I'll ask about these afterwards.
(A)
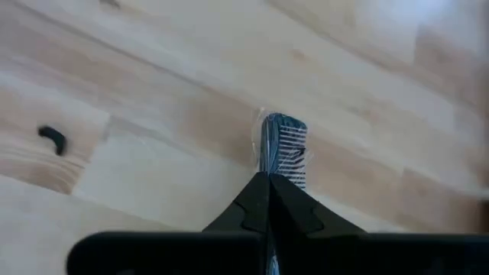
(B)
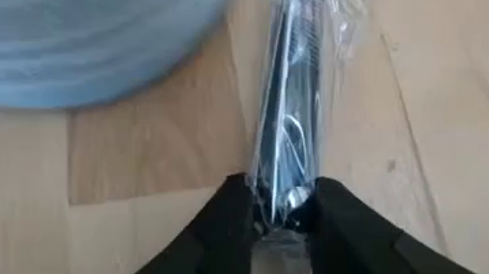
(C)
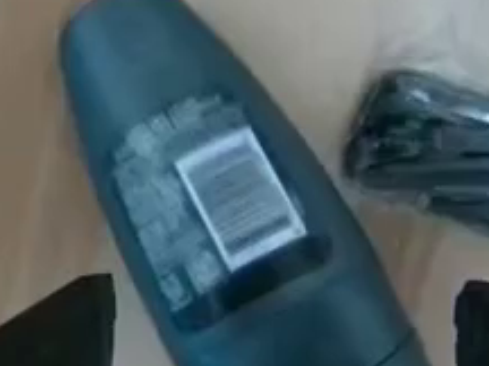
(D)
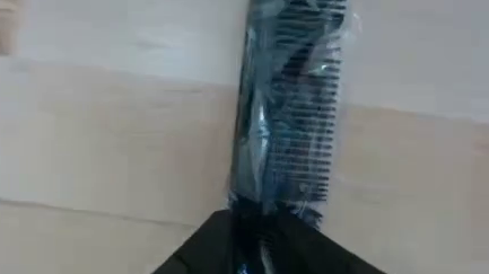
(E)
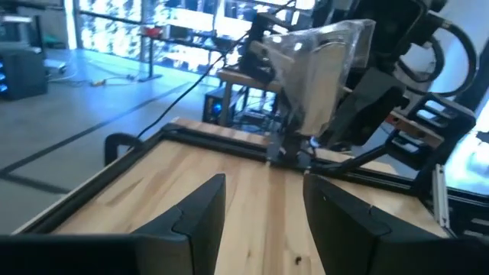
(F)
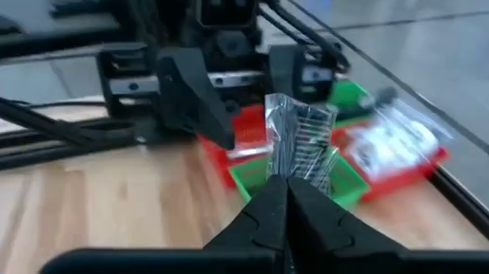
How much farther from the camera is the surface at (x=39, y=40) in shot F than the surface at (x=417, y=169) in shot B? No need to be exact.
63 centimetres.
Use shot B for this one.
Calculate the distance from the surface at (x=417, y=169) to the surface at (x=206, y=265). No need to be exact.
6 centimetres.
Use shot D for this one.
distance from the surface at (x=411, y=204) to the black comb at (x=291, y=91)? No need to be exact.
5 centimetres.
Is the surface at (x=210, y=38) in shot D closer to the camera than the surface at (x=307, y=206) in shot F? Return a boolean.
False
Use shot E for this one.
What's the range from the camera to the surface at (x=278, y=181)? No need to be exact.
62 centimetres.
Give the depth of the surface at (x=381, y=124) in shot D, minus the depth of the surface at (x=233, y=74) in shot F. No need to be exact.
-13 centimetres.
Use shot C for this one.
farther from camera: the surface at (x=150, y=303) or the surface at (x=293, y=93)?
The surface at (x=293, y=93).
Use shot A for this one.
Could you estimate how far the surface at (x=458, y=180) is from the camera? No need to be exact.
19 centimetres.
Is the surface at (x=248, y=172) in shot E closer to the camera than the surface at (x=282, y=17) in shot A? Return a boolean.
False
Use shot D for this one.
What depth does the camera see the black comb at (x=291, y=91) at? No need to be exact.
10 centimetres.
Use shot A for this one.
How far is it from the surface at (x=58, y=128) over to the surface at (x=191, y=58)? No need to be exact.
8 centimetres.
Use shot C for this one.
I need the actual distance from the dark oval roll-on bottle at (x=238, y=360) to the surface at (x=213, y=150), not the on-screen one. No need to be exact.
4 centimetres.
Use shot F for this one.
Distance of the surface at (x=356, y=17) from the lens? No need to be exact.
361 centimetres.
